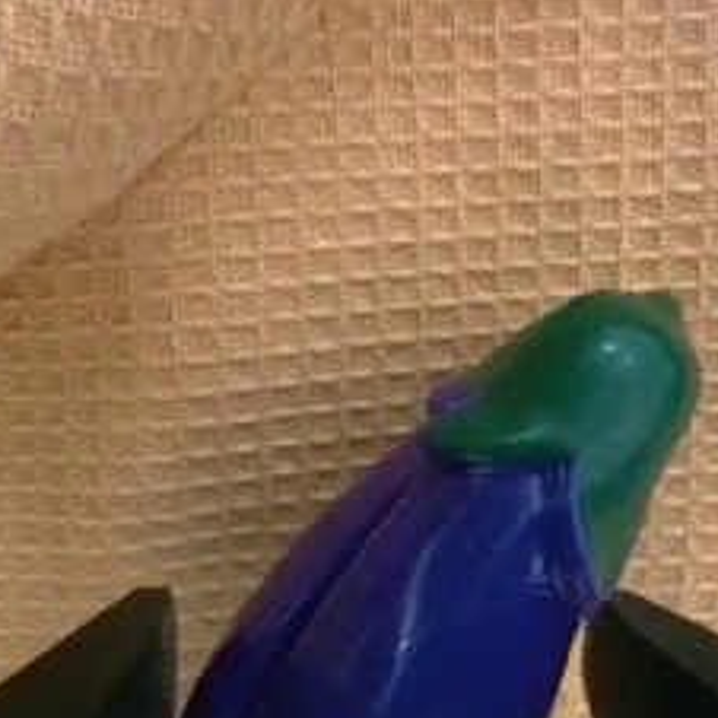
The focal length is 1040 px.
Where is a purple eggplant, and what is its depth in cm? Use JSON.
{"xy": [395, 687], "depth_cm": 8.6}
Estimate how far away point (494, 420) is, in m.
0.088
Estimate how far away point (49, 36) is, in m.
0.083
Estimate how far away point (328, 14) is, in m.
0.107
